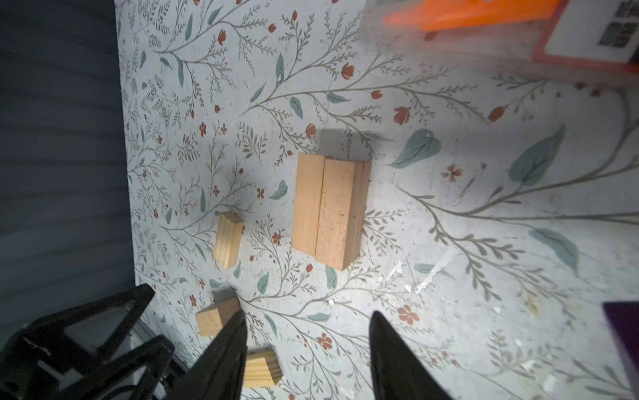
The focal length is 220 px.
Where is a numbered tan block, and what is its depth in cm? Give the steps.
Pixel: (229, 222)
Endpoints: (223, 267), (232, 212)
Size in the image = √((232 - 223)² + (267 - 212)²) = 56 px
Physical size ≈ 6.4 cm
Distance from the camera = focal length × physical size / size in the image = 220 × 6.4 / 56 = 25.1 cm
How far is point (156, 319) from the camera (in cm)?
45.1
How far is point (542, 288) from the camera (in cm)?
12.5
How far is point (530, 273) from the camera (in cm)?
12.7
